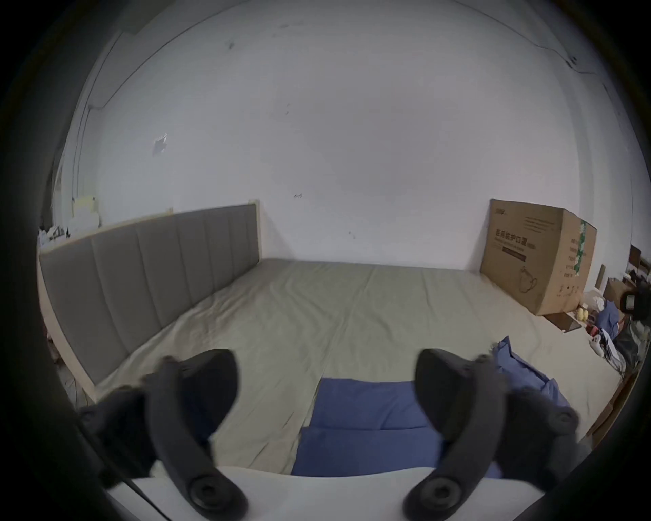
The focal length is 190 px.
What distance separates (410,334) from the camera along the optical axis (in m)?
0.519

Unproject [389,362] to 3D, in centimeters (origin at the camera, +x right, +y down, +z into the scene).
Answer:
(15.9, 25.2, 42.2)

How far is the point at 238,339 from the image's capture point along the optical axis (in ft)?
1.597

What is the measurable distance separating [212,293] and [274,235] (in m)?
0.587

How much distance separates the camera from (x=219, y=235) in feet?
2.557

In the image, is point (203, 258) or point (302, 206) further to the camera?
point (302, 206)

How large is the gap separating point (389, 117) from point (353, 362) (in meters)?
1.214

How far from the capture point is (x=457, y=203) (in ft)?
3.182

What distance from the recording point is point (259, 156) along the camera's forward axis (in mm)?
1065

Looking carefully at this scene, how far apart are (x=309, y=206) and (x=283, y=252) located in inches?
13.57

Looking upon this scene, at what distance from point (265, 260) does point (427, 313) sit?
3.178 feet

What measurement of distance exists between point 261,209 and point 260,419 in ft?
3.760

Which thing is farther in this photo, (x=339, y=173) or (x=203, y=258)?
(x=339, y=173)

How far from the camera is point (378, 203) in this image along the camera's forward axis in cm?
106.1

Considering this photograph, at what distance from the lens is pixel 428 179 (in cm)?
96.5

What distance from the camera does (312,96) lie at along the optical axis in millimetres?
900

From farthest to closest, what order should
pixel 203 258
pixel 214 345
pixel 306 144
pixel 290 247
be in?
pixel 290 247, pixel 306 144, pixel 203 258, pixel 214 345

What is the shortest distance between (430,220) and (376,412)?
41.91 inches

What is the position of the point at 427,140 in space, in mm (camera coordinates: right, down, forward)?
(597, -709, 885)

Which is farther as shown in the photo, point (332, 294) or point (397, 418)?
point (332, 294)

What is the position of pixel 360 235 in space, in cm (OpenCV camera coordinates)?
(20.5, -15.6, 113.5)

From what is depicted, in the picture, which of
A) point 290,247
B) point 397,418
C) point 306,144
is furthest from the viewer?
point 290,247

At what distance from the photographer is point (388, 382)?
360 mm
